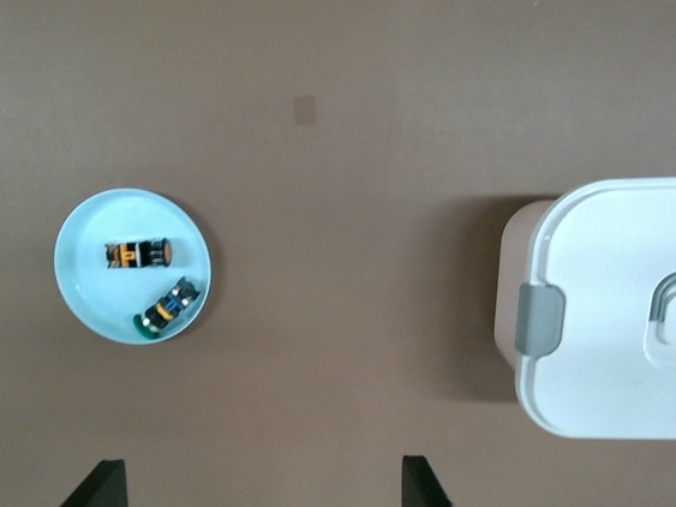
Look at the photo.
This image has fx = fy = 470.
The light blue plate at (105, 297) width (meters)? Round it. 0.19 m
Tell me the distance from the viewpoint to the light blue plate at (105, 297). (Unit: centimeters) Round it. 57 cm
